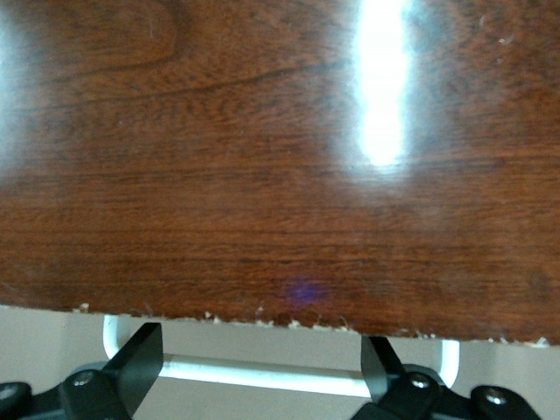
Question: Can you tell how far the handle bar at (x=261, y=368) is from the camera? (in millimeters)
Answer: Measured from the camera, the handle bar at (x=261, y=368) is 182mm away.

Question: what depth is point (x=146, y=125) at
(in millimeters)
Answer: Point (x=146, y=125) lies at roughly 121mm from the camera.

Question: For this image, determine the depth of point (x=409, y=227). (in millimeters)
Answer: The camera sees point (x=409, y=227) at a depth of 104mm.

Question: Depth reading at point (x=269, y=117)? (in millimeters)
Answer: Point (x=269, y=117) sits 116mm from the camera.

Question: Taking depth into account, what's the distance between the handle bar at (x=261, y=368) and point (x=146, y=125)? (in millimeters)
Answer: The distance of the handle bar at (x=261, y=368) from point (x=146, y=125) is about 136mm.

